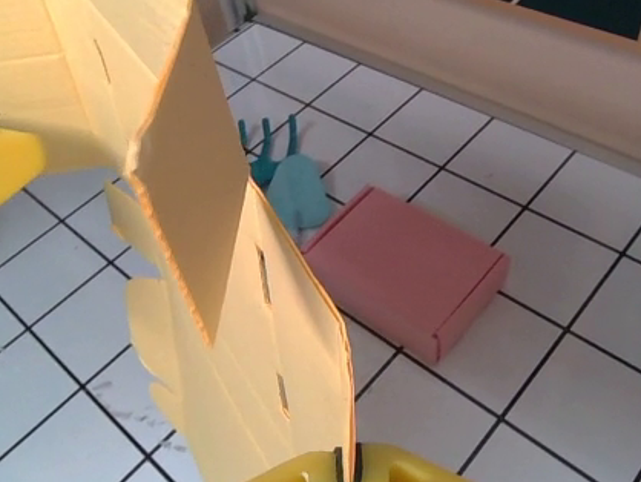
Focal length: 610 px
the point at column 374, row 9 depth: 76.6cm
est. distance the point at column 381, row 115 to the point at column 571, row 266: 28.8cm
depth at the point at column 9, row 146: 24.3cm
the point at column 512, row 80 depth from viewpoint: 68.1cm
the point at column 512, row 80 to the point at column 238, row 92 dist: 33.9cm
distance from camera to the point at column 238, row 92: 78.7cm
closer: the point at column 381, row 115 or the point at column 319, row 246: The point at column 319, row 246
